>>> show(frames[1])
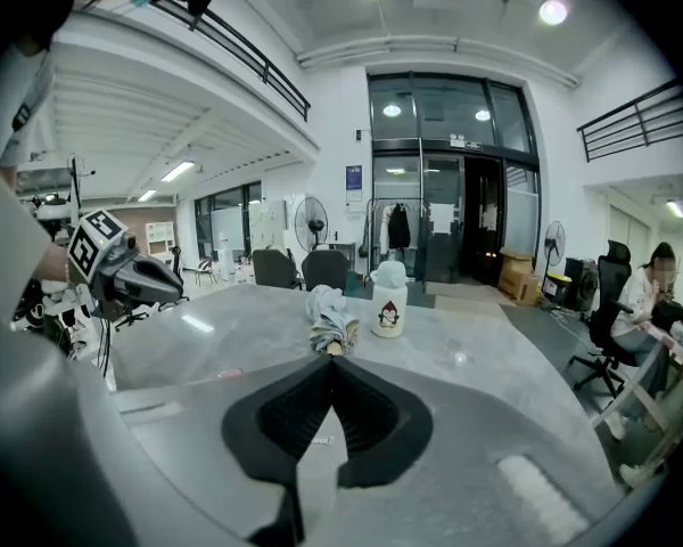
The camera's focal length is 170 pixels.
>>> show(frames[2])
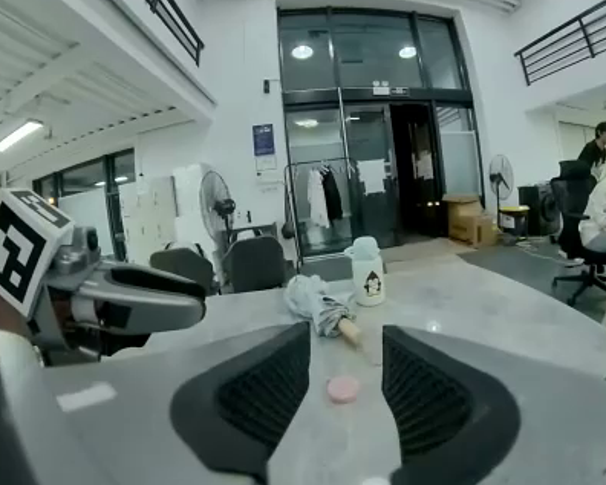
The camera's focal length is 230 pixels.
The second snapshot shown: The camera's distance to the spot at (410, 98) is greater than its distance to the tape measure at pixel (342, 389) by 2.7 metres.
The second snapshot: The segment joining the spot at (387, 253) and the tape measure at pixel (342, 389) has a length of 3.3 metres.
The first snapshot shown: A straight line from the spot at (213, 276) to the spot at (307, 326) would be 4.7 metres long.
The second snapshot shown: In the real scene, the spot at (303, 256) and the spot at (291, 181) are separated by 1.2 metres, point to point.
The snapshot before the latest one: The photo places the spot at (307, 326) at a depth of 0.5 metres.
